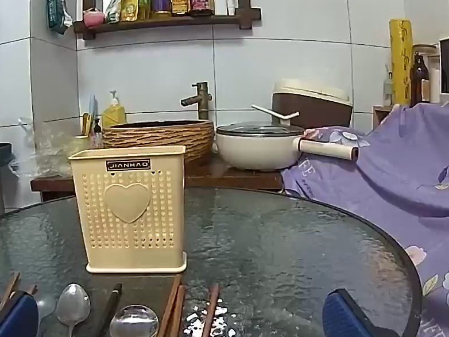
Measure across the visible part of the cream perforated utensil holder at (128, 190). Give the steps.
Physical span ≈ 13.3 cm
Edges: (78, 210), (183, 209)
Span in pixels = √((183 − 78)² + (210 − 209)²) = 105 px
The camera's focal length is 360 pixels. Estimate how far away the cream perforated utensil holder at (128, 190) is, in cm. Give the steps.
Distance = focal length × physical span ÷ span in pixels = 360 × 13.3 ÷ 105 = 45.6 cm
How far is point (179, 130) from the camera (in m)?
1.067
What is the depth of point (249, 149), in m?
1.017
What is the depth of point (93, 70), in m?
1.460
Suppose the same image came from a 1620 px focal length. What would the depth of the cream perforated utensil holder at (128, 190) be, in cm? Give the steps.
Distance = focal length × physical span ÷ span in pixels = 1620 × 13.3 ÷ 105 = 205.2 cm
